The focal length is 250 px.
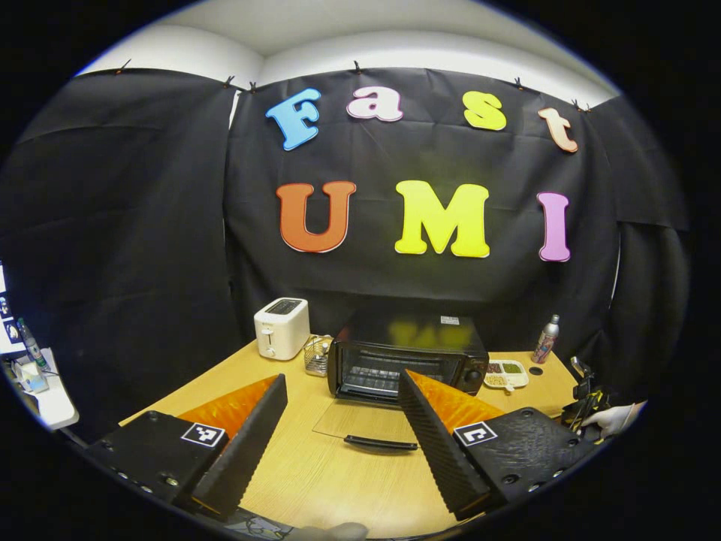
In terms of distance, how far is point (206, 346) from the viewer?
0.768 metres

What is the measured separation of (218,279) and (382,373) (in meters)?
0.706

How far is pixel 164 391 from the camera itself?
0.570 m

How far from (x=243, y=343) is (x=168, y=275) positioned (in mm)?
482

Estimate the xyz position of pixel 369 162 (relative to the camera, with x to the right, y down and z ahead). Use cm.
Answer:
(3.6, -44.2, 78.9)

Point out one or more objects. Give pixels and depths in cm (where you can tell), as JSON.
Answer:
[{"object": "desk", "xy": [318, 481]}, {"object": "handle", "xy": [382, 443], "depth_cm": 32.8}, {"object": "oven", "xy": [408, 361]}, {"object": "bottle", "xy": [545, 349], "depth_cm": 53.4}, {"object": "toaster", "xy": [281, 327], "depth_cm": 60.8}]

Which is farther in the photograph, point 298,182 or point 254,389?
point 298,182

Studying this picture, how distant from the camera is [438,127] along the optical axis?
71.9cm

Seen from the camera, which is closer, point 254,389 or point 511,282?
point 254,389

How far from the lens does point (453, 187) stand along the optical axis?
75.3cm

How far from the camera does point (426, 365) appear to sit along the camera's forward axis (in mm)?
567

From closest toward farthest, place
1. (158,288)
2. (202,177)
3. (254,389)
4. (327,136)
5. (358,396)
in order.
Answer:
(254,389)
(358,396)
(158,288)
(202,177)
(327,136)

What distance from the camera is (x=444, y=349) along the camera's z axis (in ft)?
1.374

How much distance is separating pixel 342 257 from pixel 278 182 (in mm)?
427

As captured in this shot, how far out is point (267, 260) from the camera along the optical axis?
2.845 feet

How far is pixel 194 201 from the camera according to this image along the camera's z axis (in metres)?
0.671

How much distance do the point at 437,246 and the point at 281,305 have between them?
21.87 inches

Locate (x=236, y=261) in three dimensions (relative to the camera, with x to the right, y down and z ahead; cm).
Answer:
(-50.0, -4.3, 88.3)
